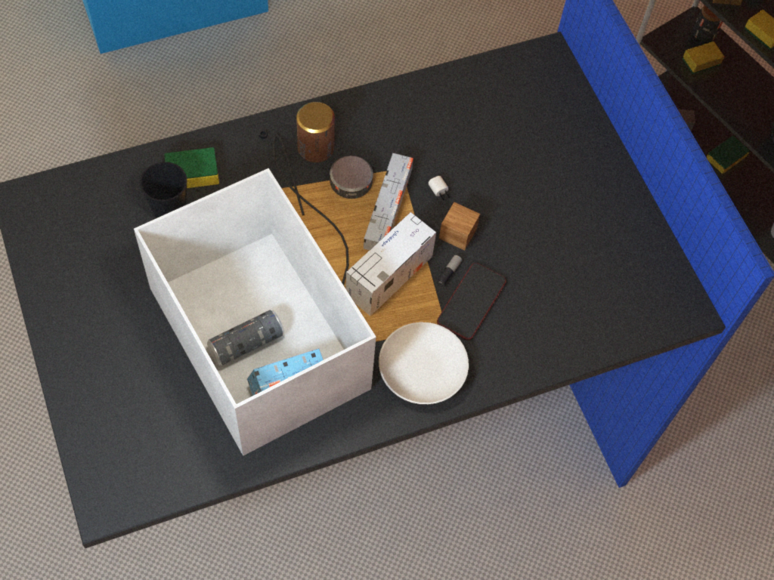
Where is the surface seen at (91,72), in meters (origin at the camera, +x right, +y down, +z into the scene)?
(-0.904, -0.665, 3.591)

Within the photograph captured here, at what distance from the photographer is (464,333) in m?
2.185

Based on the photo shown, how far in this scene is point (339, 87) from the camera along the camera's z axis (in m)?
3.612

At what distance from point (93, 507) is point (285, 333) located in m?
0.459

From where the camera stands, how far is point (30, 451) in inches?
118.80

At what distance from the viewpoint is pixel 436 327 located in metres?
2.165

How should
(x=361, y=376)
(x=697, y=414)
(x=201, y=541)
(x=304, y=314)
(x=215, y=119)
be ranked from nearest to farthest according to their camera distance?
(x=361, y=376), (x=304, y=314), (x=201, y=541), (x=697, y=414), (x=215, y=119)

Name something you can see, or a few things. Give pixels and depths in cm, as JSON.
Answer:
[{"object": "can", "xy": [351, 177], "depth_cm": 230.3}, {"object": "phone", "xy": [472, 301], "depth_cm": 221.7}]

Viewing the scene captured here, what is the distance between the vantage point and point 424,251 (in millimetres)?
2203

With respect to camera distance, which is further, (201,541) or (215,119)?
(215,119)

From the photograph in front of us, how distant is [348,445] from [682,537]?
1.281 metres

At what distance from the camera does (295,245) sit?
2137 mm

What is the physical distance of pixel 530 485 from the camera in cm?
304.0

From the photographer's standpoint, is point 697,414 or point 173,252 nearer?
point 173,252

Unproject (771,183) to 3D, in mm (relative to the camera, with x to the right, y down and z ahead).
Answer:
(1148, -317, 3504)

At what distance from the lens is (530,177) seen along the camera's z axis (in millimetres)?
2368

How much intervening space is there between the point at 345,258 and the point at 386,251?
12.6 cm

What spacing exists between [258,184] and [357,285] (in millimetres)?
256
